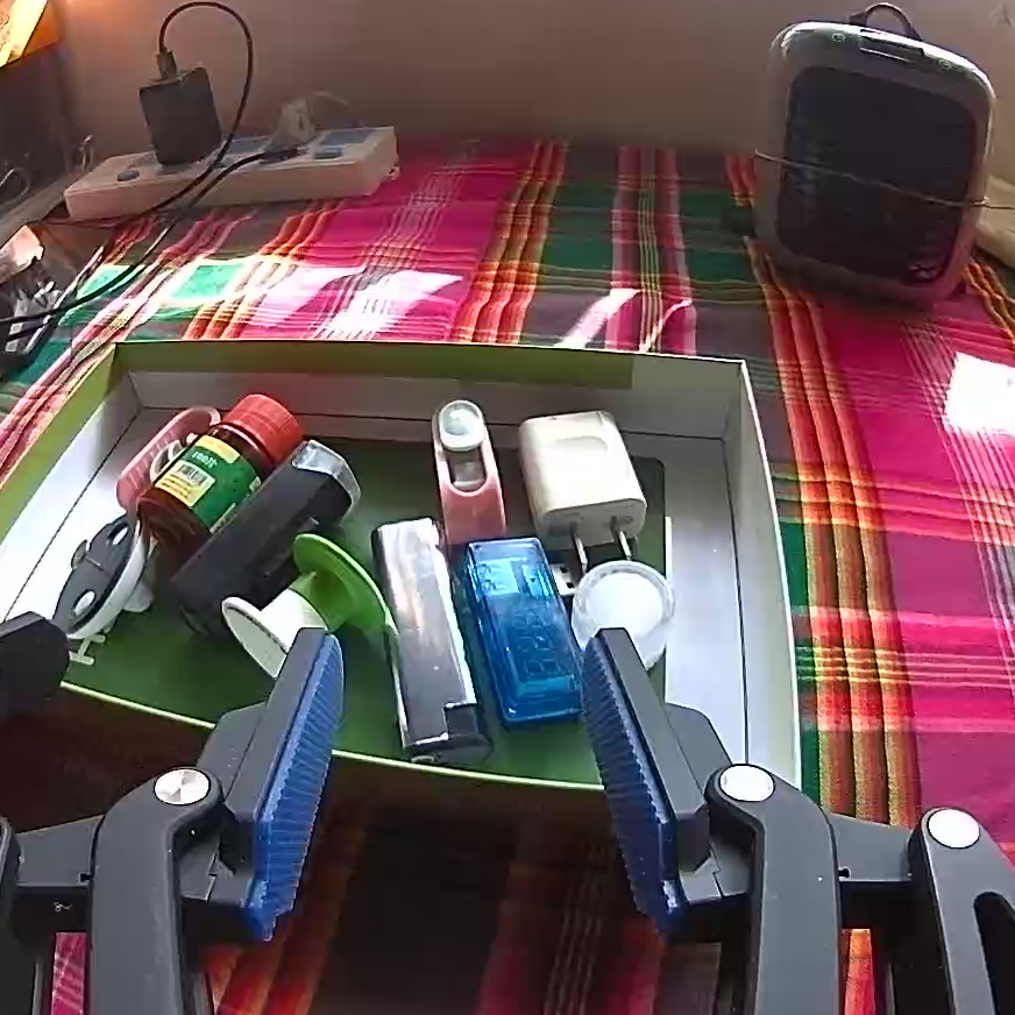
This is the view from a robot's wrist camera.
Turn the picture upside down. Is the blue USB tester now to the left or right of the red-capped bottle @ <217, 475>? Format: JSON
Answer: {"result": "left"}
From the camera's view, the space between the red-capped bottle @ <217, 475> and the white charger lies on which side of the red-capped bottle @ <217, 475>, left or right? Format: JSON
Answer: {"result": "right"}
